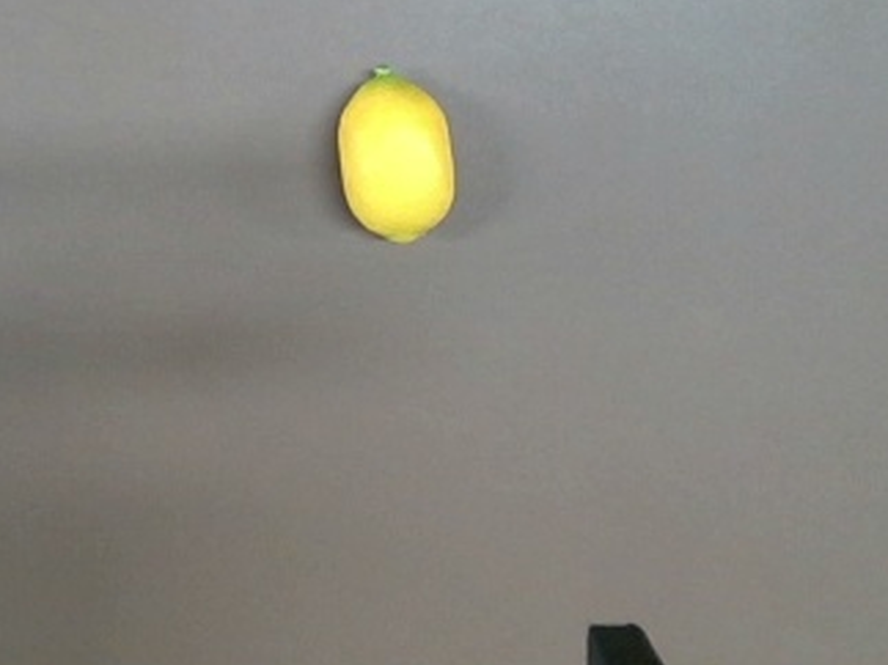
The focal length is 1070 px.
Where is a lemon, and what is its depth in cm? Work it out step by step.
Pixel: (397, 152)
Opposite edges: (385, 68), (405, 243)
Span in pixels = √((405 − 385)² + (243 − 68)²) = 176 px
Real span ≈ 9.3 cm
Depth = focal length × real span / span in pixels = 1070 × 9.3 / 176 = 56.5 cm
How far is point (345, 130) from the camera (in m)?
0.557
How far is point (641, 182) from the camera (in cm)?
59.4
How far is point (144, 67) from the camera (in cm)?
59.3
